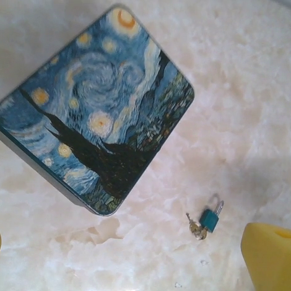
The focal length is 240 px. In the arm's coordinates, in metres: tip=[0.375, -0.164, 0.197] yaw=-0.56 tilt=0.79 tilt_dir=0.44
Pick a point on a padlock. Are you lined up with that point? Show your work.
Padlock: pixel (211, 218)
Spot straight below the gripper: (36, 205)
Offset right in the picture ≈ 0.236 m
Offset up in the picture ≈ -0.023 m
Picture right, in the arm's axes = (cos(yaw), sin(yaw)) = (cos(-0.56), sin(-0.56)) = (0.847, -0.531)
Picture up, in the arm's axes = (-sin(yaw), cos(yaw)) = (0.531, 0.847)
Move = offset right × picture right + offset up × picture up = 0.236 × (0.847, -0.531) + (-0.023) × (0.531, 0.847) = (0.188, -0.145) m
Goal = tip + move = (0.375, -0.164) + (0.188, -0.145) = (0.563, -0.309) m
Distance to move = √(0.188² + (-0.145)²) = 0.237 m
Lined up (within 0.02 m)? 0.237 ≥ 0.02, so no
